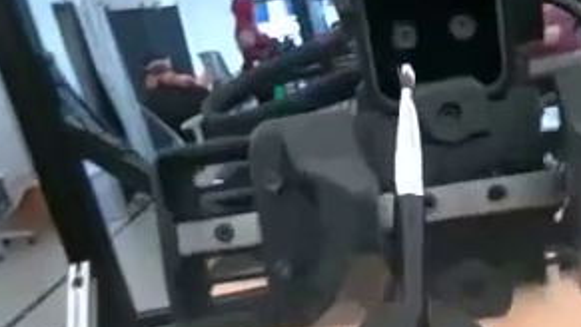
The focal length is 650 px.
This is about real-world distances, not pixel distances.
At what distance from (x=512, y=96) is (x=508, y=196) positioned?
0.105 ft

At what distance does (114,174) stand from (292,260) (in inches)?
17.42

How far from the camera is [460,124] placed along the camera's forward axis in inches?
7.60

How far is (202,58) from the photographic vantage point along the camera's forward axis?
516.9 cm

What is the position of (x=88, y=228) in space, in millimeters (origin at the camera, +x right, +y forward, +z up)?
(-178, 593, -60)

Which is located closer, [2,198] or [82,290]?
[82,290]

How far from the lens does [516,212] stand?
0.185 m

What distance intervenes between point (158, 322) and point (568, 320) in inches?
15.42

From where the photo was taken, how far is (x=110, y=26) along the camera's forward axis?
4.787 m

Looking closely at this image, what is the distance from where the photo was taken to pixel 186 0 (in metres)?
5.113

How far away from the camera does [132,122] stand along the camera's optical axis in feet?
15.563

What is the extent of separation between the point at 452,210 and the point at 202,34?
5.100 m

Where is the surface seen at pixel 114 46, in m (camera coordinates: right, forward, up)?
(-1.222, 4.784, 0.809)

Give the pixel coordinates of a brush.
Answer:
[408,160]

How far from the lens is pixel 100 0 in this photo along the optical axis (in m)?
5.187

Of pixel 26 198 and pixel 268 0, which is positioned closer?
pixel 26 198

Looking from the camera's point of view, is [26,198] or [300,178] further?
[26,198]

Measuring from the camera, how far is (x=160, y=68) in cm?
443.1
